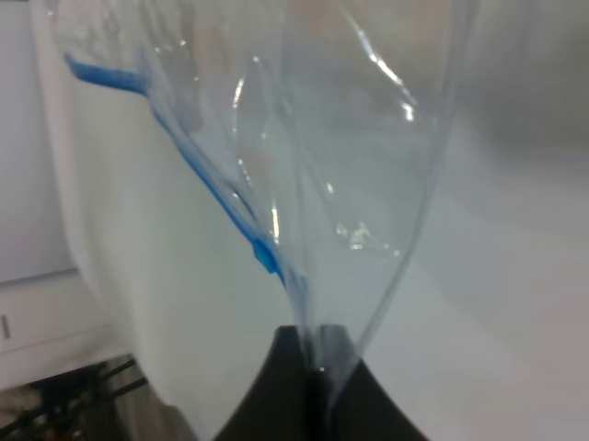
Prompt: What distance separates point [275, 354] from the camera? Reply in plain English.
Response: Point [275, 354] sits about 4.0 inches away.

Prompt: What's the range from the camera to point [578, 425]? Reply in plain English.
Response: Approximately 5.5 inches.

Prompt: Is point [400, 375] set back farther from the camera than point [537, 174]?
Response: Yes.

